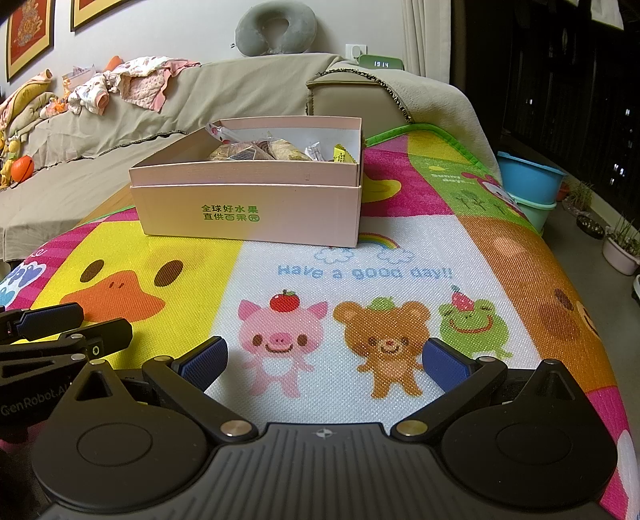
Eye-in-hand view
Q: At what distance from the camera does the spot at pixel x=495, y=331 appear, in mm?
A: I'd estimate 157mm.
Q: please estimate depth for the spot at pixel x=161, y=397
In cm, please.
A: 6.8cm or so.
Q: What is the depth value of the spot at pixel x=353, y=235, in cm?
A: The camera is 21.9cm from the spot at pixel x=353, y=235.
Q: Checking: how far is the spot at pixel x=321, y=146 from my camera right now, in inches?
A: 13.7in, roughly.
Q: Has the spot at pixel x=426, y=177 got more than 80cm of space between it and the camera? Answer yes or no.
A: no
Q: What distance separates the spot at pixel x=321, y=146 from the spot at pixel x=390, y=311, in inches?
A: It comes to 9.9in.
